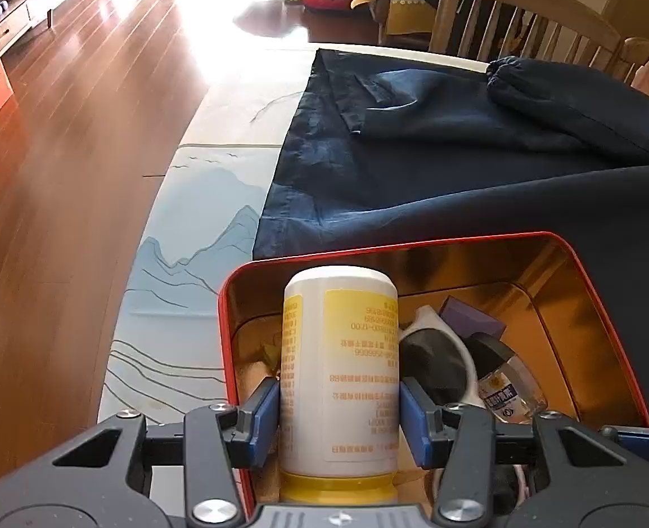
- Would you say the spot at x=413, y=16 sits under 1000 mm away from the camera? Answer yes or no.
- No
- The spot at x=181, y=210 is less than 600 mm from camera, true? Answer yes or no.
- Yes
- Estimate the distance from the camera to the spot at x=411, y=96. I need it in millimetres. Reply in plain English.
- Around 333 mm.
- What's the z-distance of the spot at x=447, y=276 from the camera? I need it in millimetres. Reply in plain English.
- About 222 mm.
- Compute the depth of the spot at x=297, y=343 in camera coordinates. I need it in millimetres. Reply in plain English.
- It's about 141 mm away.
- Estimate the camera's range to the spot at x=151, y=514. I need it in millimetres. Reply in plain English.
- Roughly 55 mm from the viewpoint.
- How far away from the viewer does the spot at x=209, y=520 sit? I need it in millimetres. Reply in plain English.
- Looks like 57 mm.
